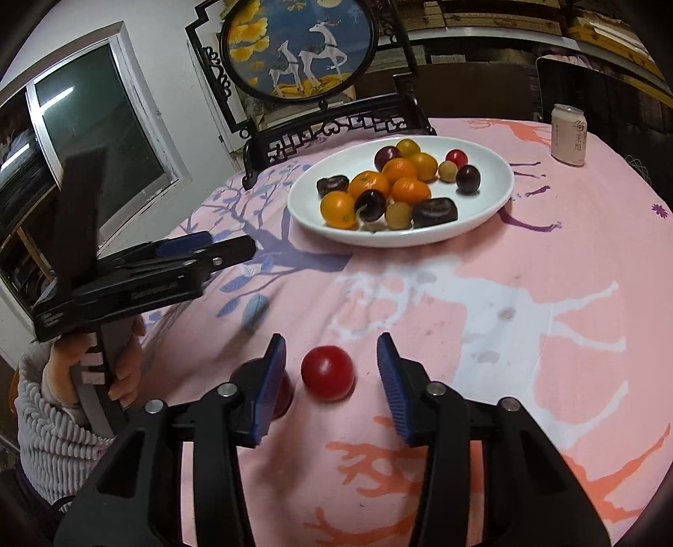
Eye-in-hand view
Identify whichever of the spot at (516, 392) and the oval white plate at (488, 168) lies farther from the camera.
the oval white plate at (488, 168)

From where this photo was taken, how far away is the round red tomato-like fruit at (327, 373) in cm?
roughly 13.3 centimeters

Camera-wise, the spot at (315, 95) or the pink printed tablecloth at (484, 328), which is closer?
the pink printed tablecloth at (484, 328)

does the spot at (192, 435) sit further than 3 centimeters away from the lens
yes

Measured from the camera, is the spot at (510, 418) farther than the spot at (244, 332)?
no

